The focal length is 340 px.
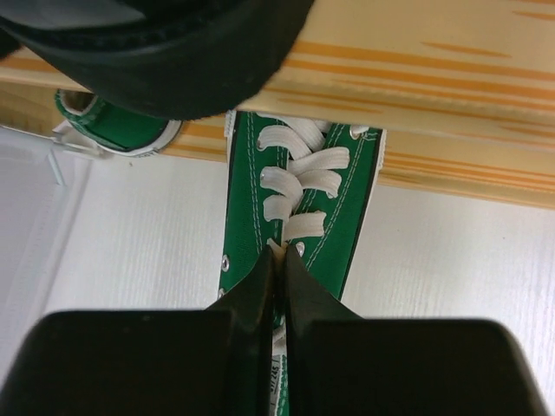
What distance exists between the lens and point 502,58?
8.7 cm

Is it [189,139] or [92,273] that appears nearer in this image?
[189,139]

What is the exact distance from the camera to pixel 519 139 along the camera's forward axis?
86 mm

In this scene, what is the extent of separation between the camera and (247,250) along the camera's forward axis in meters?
0.147

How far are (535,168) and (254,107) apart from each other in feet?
0.688

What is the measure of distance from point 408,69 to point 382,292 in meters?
0.181

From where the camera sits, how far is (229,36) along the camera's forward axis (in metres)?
0.066

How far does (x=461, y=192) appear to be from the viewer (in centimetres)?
21.9

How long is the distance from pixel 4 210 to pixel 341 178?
0.641 feet

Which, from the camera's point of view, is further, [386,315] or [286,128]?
[386,315]

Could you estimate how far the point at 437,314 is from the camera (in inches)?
9.28

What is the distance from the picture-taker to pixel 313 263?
0.493 feet

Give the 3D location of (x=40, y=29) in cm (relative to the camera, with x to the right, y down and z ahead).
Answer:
(-4.4, -3.2, 6.1)

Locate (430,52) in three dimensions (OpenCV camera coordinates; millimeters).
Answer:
(39, -41, 89)

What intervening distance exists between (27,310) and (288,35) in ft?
0.942

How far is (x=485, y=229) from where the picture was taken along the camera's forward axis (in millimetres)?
232

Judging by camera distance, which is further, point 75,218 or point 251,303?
point 75,218

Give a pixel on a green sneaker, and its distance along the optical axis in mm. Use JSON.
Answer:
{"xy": [346, 217], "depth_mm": 155}
